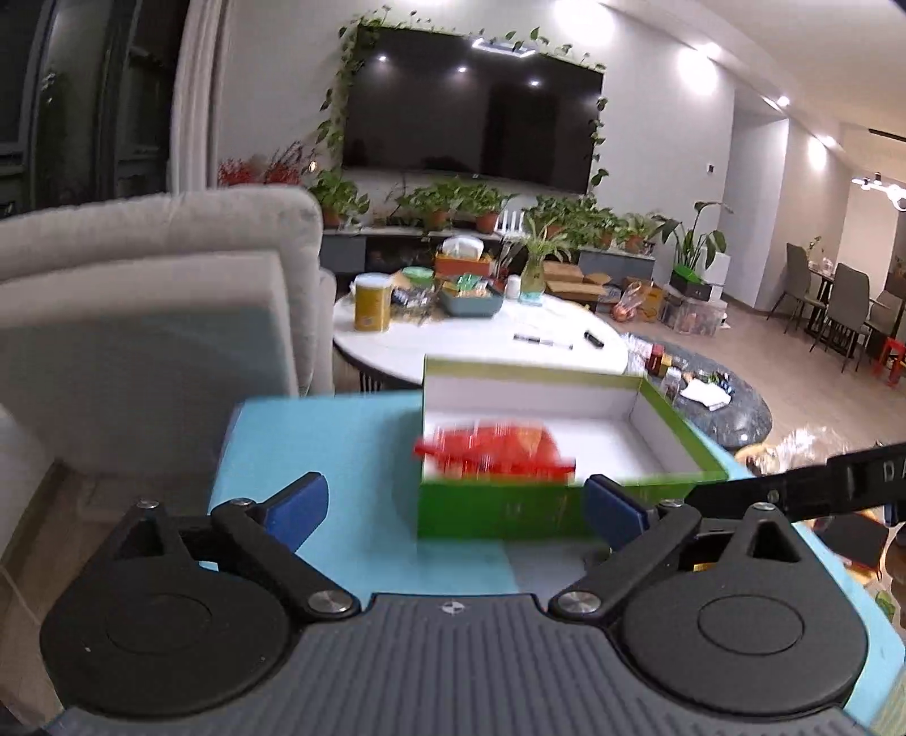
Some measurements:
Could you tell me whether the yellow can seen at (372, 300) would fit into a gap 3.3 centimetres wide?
no

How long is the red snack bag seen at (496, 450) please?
~11.1 centimetres

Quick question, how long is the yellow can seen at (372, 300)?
~13.4 centimetres

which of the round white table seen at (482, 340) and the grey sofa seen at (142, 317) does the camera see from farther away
the round white table

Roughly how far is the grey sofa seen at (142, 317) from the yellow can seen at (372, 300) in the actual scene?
~59.1 centimetres

